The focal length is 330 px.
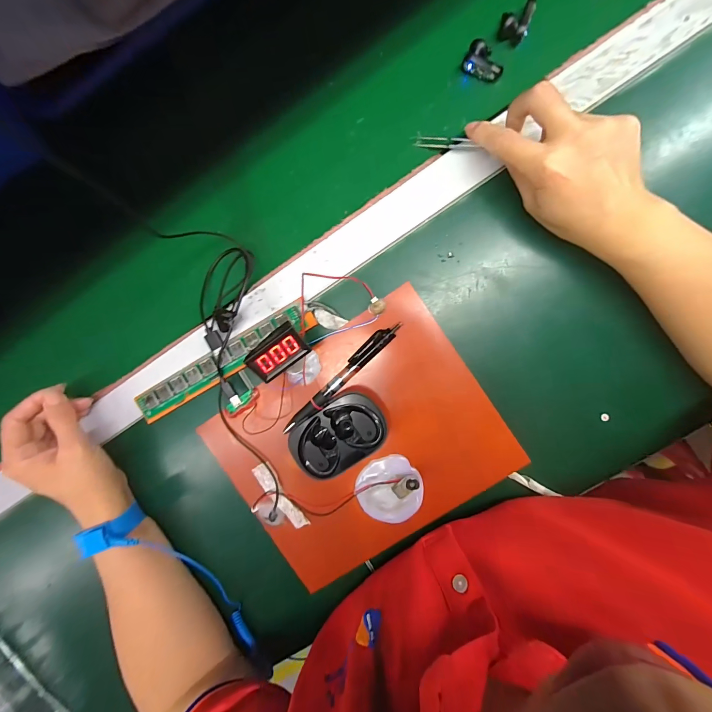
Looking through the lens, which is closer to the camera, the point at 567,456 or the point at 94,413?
the point at 567,456

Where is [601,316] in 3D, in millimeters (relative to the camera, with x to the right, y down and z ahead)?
(225, -36, 301)

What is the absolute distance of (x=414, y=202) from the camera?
30.8 cm

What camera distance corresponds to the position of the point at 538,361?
0.317 metres

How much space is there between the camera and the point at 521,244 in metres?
0.297

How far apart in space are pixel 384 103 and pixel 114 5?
0.783 ft

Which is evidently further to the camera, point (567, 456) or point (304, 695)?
point (567, 456)

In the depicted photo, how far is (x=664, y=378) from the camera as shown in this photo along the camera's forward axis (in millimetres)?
295

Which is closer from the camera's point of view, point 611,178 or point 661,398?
point 611,178

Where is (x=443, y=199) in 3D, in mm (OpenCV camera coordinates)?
(81, -144, 303)

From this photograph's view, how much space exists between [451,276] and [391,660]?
30.1cm

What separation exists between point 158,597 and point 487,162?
0.508 meters

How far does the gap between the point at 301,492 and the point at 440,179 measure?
32.7 centimetres

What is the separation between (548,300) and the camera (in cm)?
30.8

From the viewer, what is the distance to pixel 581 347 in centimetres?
31.1

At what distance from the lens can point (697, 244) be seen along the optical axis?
0.250 m

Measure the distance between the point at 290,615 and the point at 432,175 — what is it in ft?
1.530

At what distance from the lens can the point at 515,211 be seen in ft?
0.951

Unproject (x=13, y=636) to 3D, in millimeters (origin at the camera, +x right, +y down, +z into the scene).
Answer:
(-384, 315, 370)

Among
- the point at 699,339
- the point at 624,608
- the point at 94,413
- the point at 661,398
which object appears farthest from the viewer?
the point at 94,413

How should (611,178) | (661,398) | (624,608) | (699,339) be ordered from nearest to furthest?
(624,608) → (611,178) → (699,339) → (661,398)

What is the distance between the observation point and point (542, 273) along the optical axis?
0.302 meters

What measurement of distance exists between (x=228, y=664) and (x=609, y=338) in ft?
1.576
